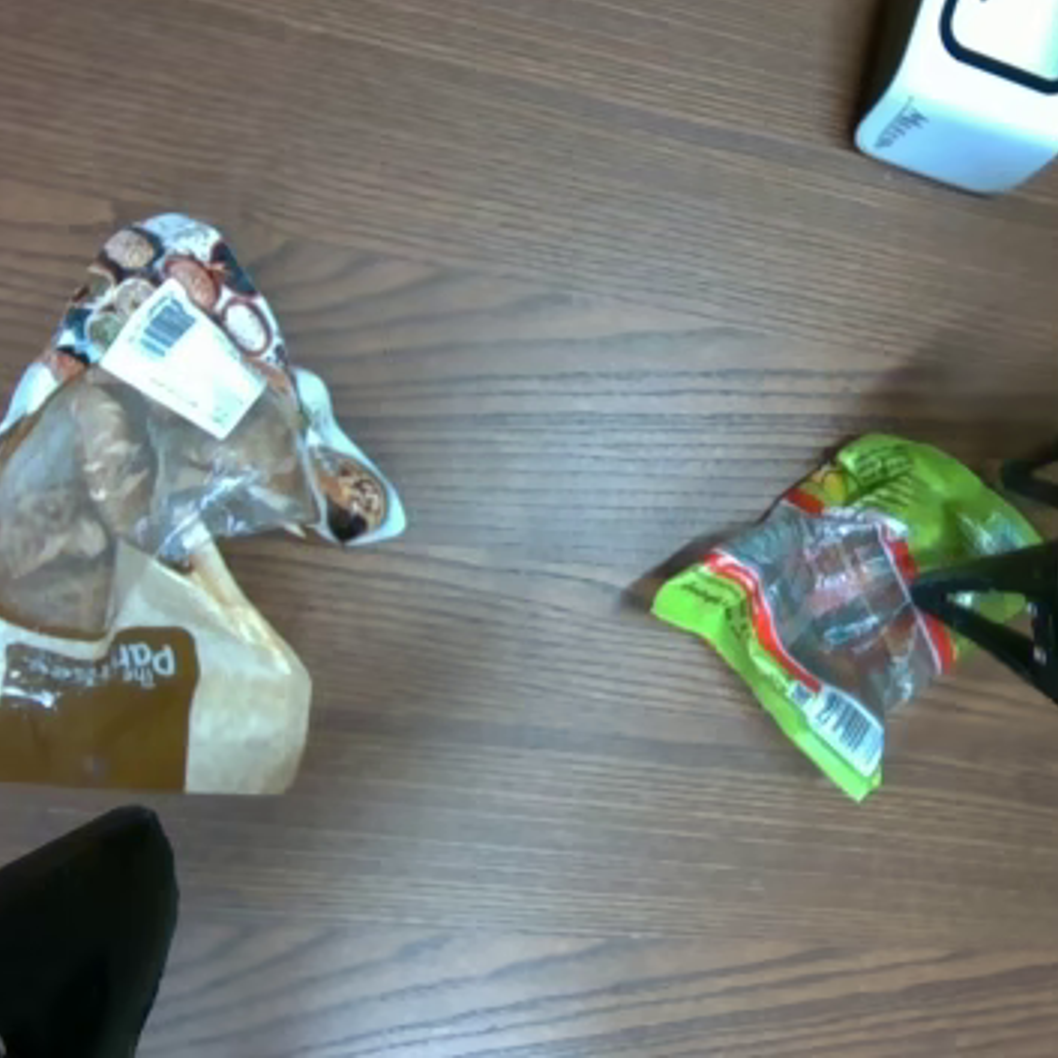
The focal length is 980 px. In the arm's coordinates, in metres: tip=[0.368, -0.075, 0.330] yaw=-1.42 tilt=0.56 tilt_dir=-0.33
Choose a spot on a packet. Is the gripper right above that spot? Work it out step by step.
Packet: pixel (73, 657)
Spot straight below the gripper: (451, 625)
Error right in the picture ≈ -0.136 m
Error up in the picture ≈ -0.008 m
Picture right, in the arm's axes = (cos(yaw), sin(yaw)) = (cos(-1.42), sin(-1.42)) = (0.150, -0.989)
Picture up, in the arm's axes = (-sin(yaw), cos(yaw)) = (0.989, 0.150)
Move = error right × picture right + error up × picture up = -0.136 × (0.150, -0.989) + (-0.008) × (0.989, 0.150) = (-0.028, 0.133) m
New position = tip + move = (0.368, -0.075) + (-0.028, 0.133) = (0.340, 0.058) m
Length of the move = √((-0.028)² + 0.133²) = 0.136 m
Lined up (within 0.02 m)? 0.136 ≥ 0.02, so no
